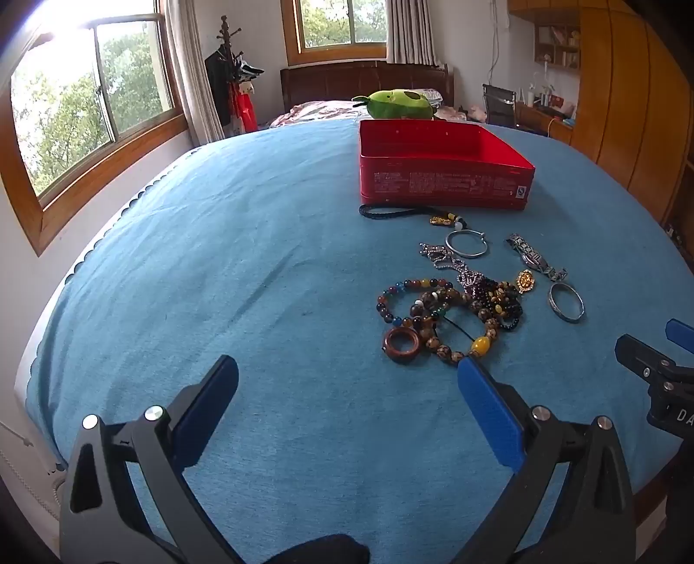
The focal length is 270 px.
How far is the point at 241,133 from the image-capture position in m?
1.99

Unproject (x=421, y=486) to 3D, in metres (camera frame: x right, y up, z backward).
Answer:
(0.043, -0.119, -0.122)

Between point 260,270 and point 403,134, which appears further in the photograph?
point 403,134

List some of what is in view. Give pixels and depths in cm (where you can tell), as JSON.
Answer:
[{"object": "green plush toy", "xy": [397, 104], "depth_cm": 58.3}, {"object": "coat rack", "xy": [230, 65]}, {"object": "blue cloth", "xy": [260, 260], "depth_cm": 28.2}]

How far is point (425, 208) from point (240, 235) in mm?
241

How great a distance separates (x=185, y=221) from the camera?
36.9cm

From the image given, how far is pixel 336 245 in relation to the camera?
28.9cm

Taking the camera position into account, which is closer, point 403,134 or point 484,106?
point 403,134

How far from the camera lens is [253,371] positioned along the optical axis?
0.633 ft

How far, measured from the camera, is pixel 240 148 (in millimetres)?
633

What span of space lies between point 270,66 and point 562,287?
10.278 ft

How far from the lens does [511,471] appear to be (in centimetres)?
11.6

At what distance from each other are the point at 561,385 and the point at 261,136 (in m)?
0.89

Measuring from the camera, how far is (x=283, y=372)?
0.19 meters

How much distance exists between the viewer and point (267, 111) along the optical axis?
237.5 cm

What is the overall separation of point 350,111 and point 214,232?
2.27 meters

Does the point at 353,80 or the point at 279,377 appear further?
the point at 353,80

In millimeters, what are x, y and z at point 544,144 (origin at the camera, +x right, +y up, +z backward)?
(630, 455, -596)
